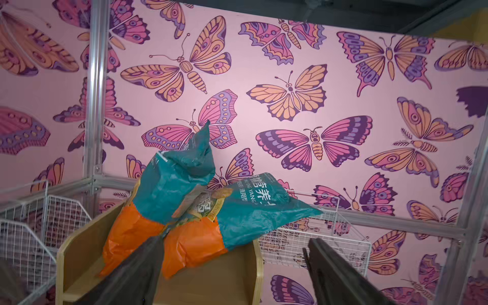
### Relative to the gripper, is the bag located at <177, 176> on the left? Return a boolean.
True

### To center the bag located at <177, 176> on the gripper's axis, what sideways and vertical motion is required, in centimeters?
left: 10.2, down: 8.3

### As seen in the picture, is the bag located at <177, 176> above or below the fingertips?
Above

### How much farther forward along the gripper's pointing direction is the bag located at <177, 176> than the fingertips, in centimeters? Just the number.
18.1

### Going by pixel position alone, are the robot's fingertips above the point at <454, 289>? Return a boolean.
True

